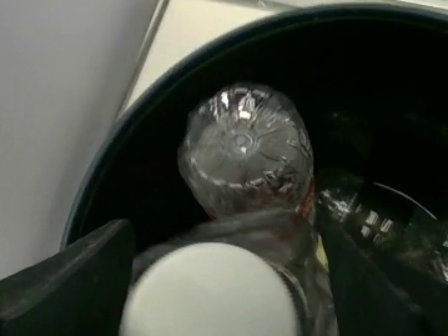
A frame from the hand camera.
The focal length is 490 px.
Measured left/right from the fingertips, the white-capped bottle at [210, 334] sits 5 millimetres left.
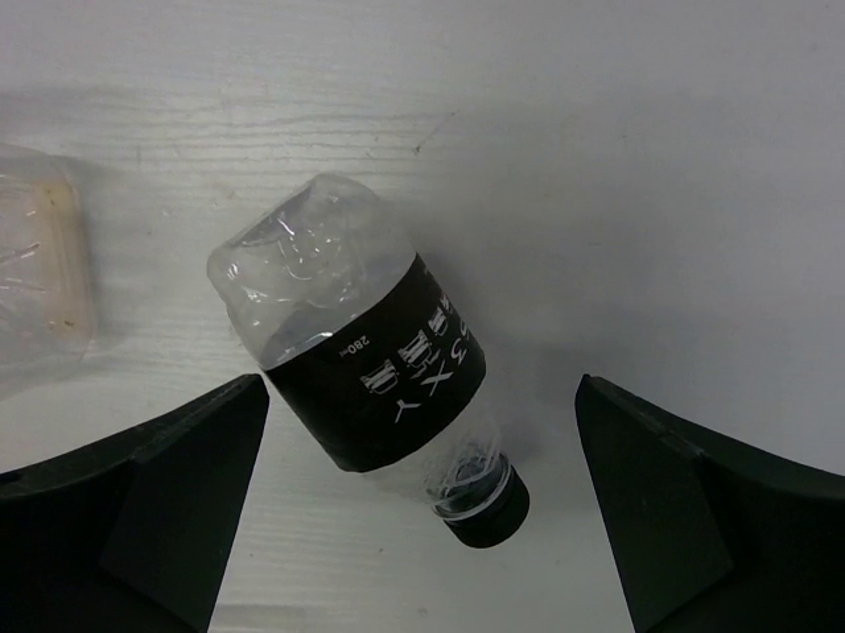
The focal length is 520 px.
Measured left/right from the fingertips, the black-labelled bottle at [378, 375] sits 11 millimetres left.
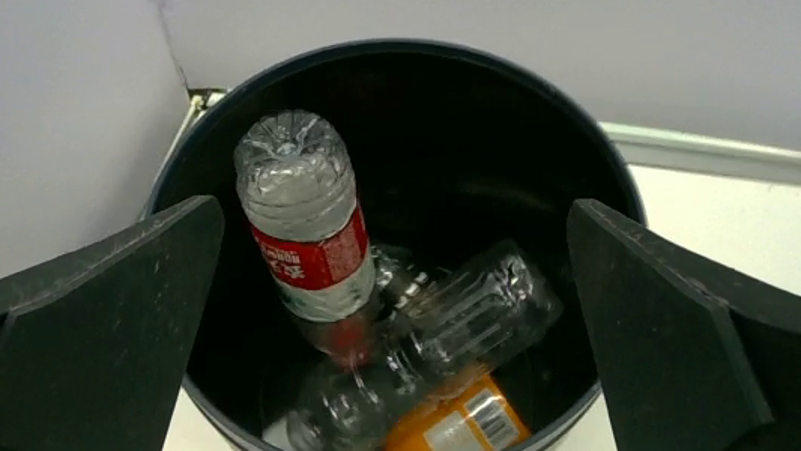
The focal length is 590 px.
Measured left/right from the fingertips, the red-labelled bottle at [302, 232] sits 53 millimetres left.
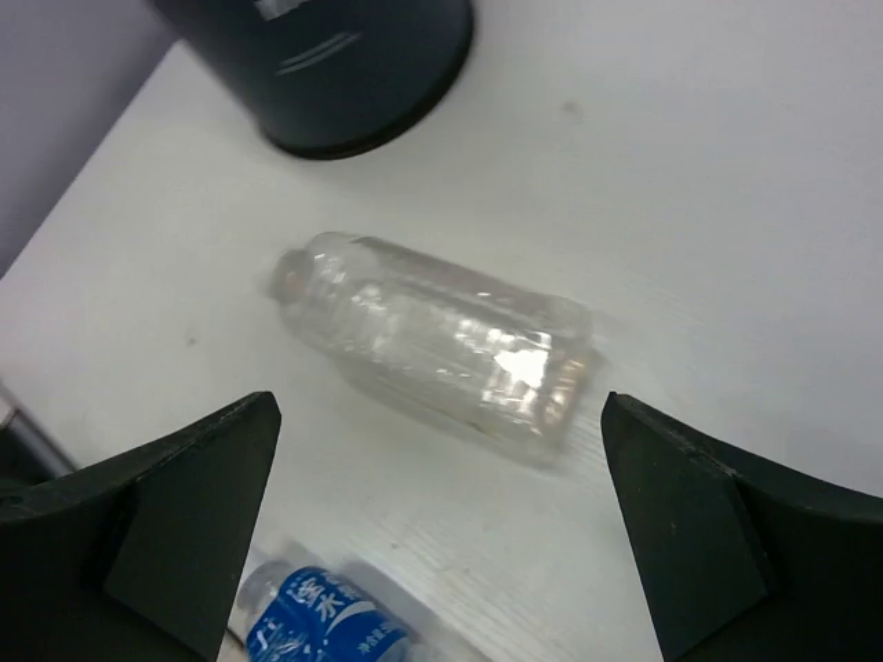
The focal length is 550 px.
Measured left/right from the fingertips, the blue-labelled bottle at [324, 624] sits 58 millimetres left.
